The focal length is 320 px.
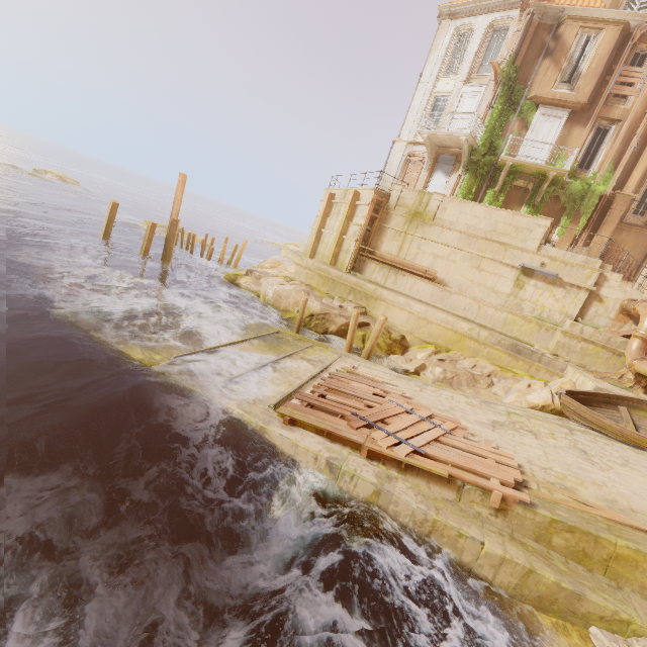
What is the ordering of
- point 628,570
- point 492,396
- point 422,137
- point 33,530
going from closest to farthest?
point 33,530, point 628,570, point 492,396, point 422,137

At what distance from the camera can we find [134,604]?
4.23m

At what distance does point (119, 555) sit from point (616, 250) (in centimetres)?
2679

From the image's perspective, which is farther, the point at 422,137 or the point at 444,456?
the point at 422,137

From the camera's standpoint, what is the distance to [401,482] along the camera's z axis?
6.49 meters

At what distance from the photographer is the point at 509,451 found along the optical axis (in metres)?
8.04

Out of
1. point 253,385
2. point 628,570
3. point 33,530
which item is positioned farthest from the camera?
point 253,385

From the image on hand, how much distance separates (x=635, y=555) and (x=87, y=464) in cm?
975

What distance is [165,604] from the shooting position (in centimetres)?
431

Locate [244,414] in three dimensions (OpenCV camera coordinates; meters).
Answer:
(-1.81, 2.08, 7.37)

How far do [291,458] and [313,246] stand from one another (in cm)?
1948

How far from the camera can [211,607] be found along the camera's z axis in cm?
443

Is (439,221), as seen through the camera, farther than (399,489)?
Yes

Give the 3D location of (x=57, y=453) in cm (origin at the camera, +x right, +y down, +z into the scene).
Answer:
(-500, 244, 607)

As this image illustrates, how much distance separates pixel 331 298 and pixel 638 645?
1508 centimetres

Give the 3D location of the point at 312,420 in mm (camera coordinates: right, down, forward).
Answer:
(-244, 2221, 7441)

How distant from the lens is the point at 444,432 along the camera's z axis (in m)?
7.81

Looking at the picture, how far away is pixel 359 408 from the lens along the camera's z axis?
335 inches

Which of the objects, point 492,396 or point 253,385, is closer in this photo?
point 253,385

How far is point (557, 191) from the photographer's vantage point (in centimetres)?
1903

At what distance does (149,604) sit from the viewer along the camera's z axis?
427cm

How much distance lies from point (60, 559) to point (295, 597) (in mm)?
3360

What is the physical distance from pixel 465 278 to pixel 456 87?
45.8 feet
